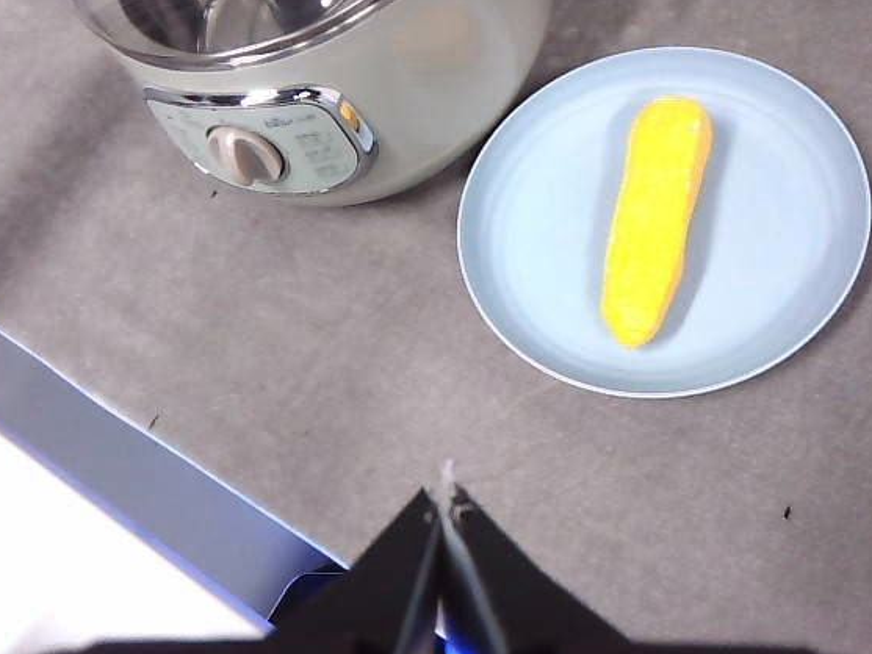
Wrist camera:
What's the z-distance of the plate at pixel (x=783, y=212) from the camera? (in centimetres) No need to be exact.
36

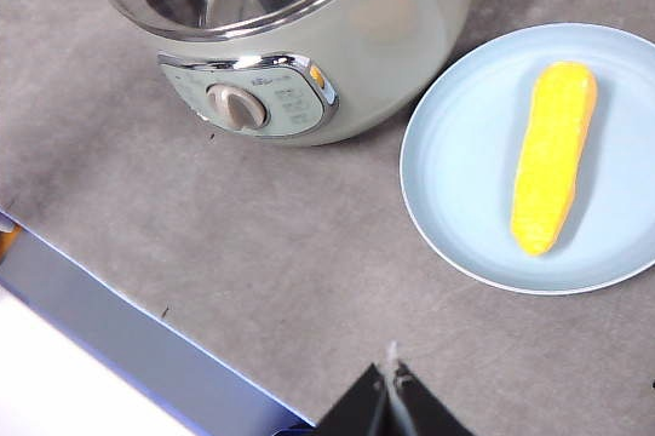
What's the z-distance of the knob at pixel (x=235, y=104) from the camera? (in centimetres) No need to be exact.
36

